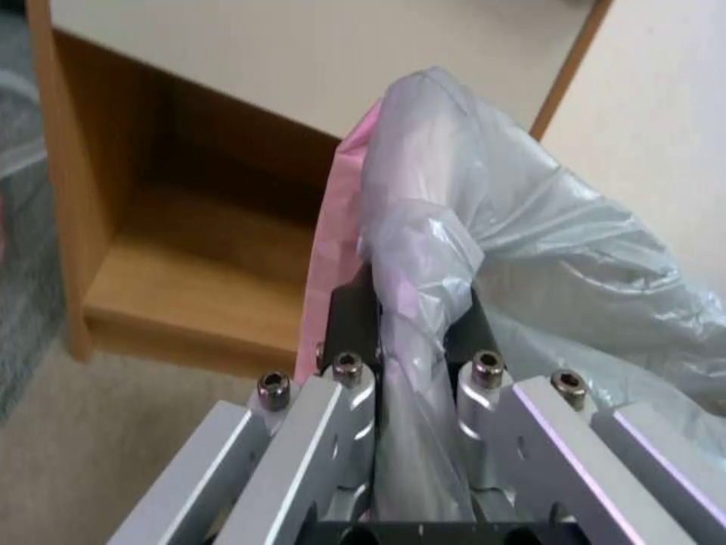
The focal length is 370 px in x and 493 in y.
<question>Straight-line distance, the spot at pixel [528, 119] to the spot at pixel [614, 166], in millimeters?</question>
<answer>546</answer>
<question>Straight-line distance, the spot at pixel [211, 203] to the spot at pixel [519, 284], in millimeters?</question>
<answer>462</answer>
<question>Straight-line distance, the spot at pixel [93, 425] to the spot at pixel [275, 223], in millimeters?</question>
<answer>280</answer>
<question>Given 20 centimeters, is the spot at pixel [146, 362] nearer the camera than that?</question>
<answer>No.</answer>
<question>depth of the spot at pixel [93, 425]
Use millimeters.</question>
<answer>369</answer>
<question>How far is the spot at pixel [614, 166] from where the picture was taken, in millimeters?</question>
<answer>716</answer>
